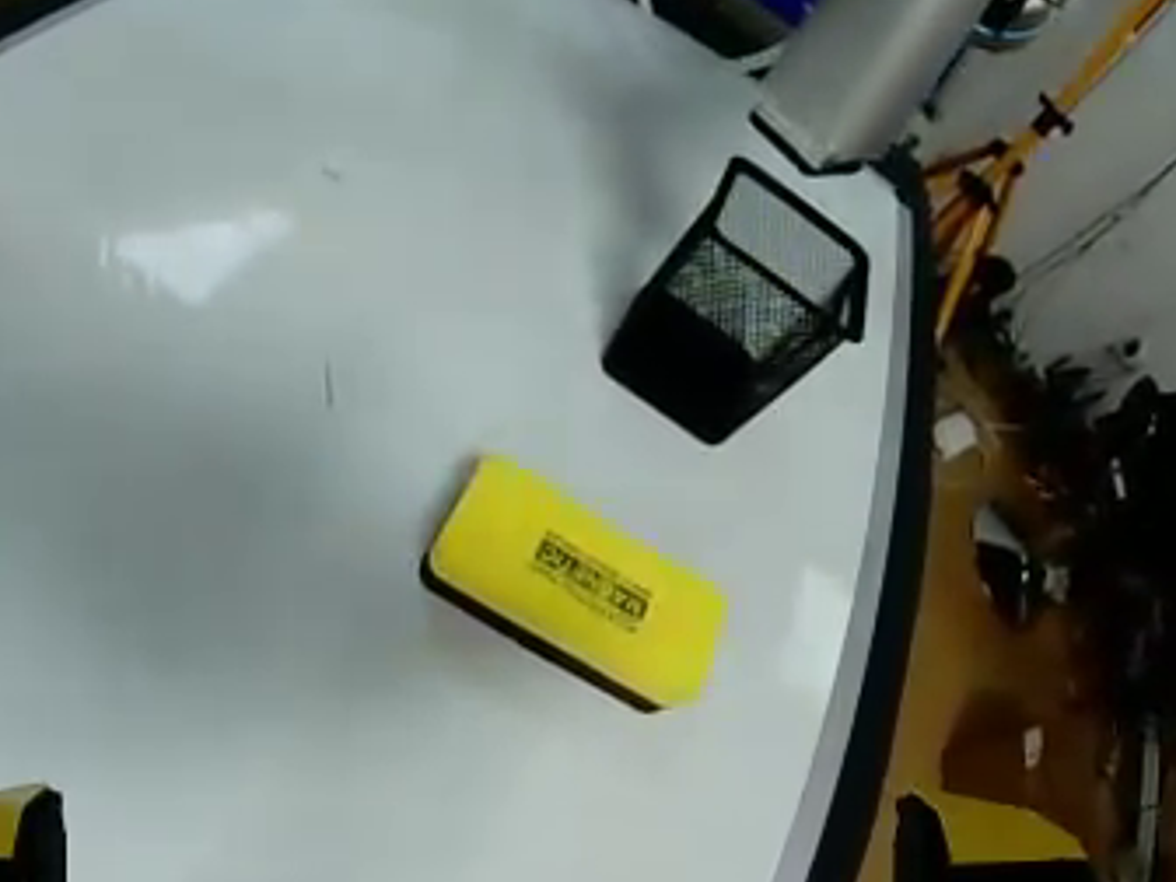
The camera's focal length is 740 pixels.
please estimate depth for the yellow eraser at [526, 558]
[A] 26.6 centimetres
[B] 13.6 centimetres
[A]
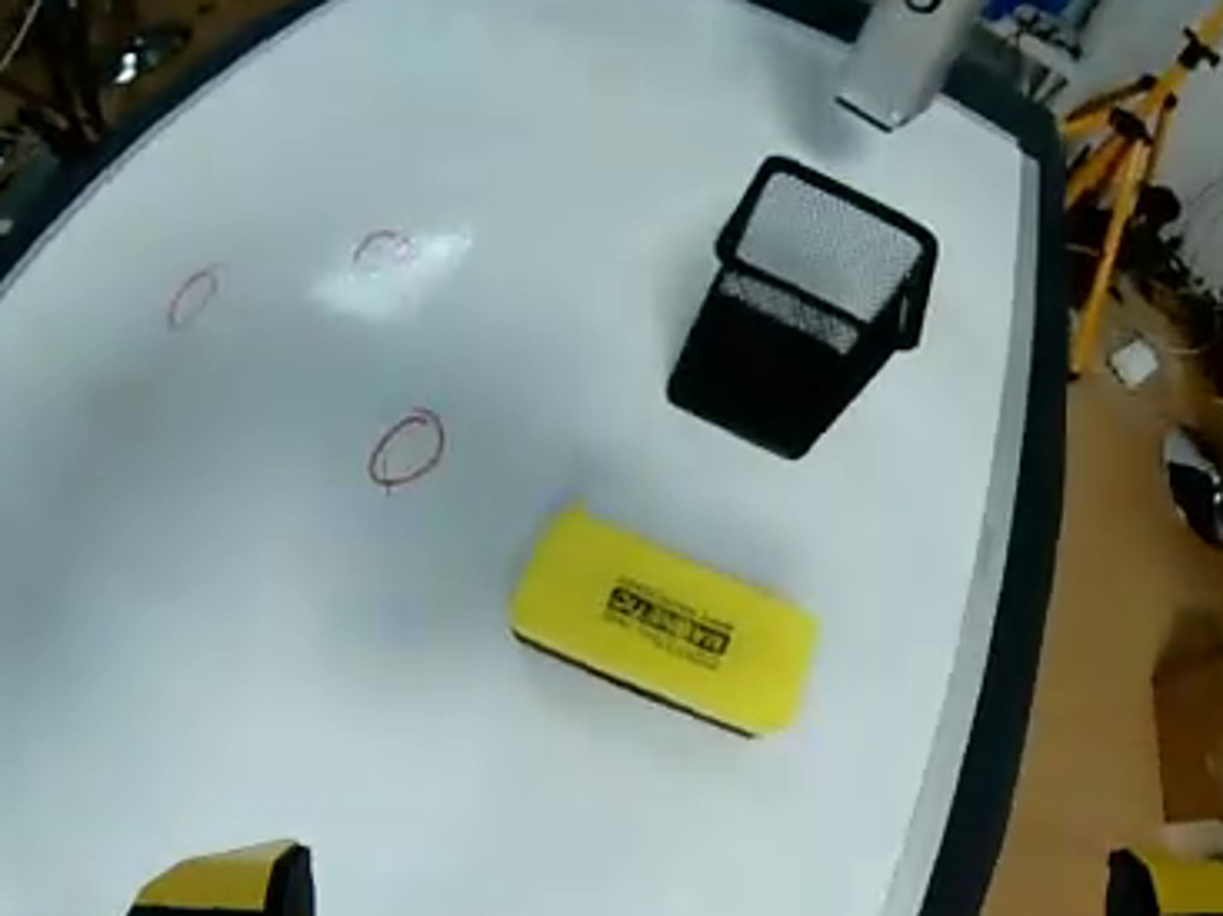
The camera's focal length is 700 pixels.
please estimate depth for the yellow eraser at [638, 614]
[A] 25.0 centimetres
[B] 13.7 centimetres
[A]
